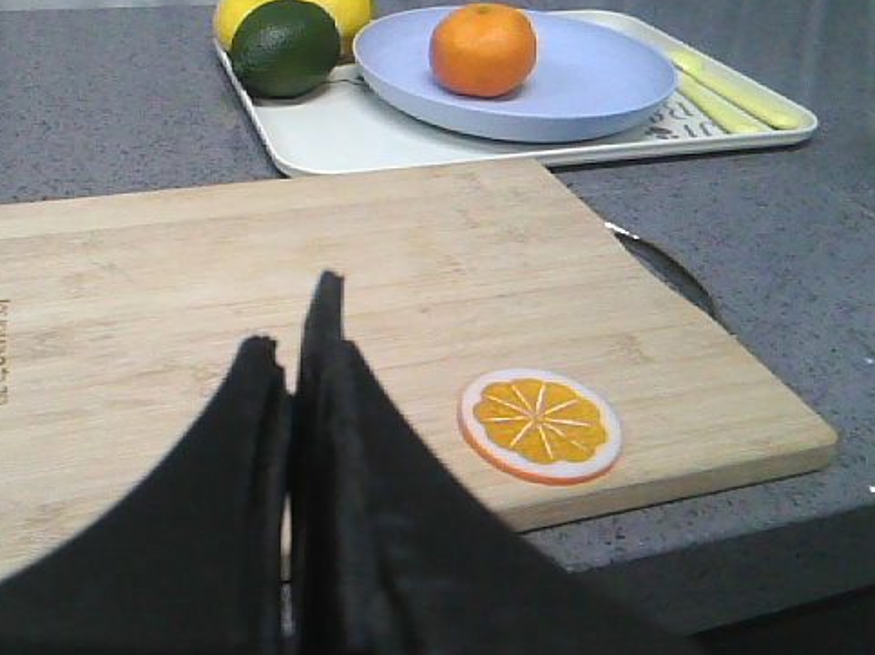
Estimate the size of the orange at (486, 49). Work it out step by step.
Actual span ~ 7.0 cm
Endpoints: (430, 49), (535, 49)
Span in pixels = 535 - 430 = 105 px
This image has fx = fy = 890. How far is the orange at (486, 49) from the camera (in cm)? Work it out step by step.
Depth = focal length * actual span / span in pixels = 890 * 7.0 / 105 = 59.3 cm
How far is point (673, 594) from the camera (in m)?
0.31
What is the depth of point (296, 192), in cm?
48.1
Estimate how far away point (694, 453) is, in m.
0.32
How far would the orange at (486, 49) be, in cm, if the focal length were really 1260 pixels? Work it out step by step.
Depth = focal length * actual span / span in pixels = 1260 * 7.0 / 105 = 84.0 cm
